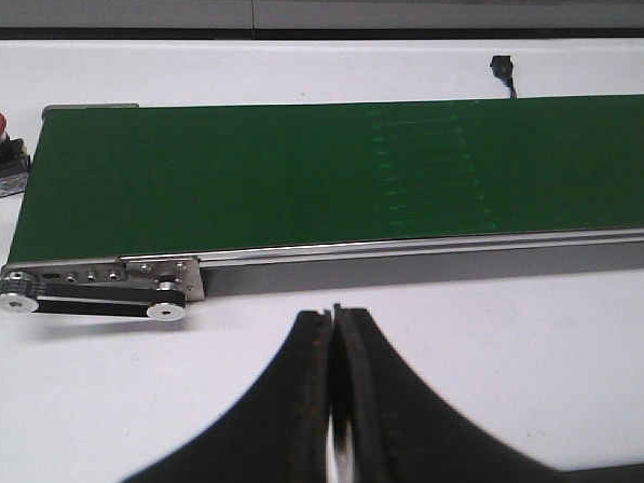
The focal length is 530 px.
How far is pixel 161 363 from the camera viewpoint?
0.408 metres

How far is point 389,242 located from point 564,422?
188mm

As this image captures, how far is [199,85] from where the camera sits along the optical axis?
0.569 metres

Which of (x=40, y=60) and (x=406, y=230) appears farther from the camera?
(x=40, y=60)

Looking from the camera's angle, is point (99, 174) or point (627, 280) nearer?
point (99, 174)

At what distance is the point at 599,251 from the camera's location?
0.486 m

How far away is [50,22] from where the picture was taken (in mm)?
592

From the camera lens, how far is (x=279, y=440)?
6.9cm

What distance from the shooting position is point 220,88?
1.867ft

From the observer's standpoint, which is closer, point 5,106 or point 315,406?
point 315,406

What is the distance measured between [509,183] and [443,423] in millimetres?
389

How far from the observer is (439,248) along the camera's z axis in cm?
40.5

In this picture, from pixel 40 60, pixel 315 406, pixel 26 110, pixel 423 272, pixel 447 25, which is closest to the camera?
pixel 315 406

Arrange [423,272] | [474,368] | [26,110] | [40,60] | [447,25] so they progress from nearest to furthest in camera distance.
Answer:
[474,368] → [423,272] → [26,110] → [40,60] → [447,25]

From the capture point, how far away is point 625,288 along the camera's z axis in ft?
1.531

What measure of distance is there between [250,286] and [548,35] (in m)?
0.501

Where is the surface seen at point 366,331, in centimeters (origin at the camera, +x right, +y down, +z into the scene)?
(0.9, 1.8, 10.6)

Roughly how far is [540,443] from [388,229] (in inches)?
7.54

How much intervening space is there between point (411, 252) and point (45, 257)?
0.262 metres

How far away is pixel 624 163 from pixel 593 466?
0.244m

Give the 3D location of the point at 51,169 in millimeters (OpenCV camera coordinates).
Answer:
(-209, -56, 414)

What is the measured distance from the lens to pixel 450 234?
0.401 m

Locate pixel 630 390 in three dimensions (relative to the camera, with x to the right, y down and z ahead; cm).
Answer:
(24.1, 11.6, 41.7)
